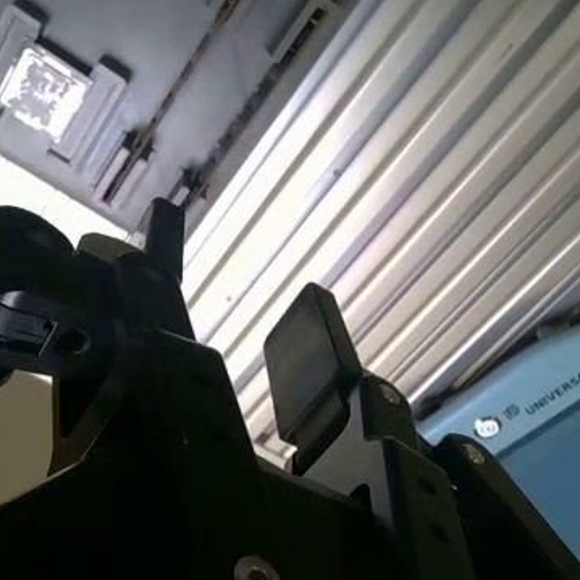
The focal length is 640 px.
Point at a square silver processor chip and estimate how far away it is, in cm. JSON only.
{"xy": [44, 89], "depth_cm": 31.1}
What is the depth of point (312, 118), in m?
0.337
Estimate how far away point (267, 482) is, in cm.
8.5
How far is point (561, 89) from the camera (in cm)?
32.9
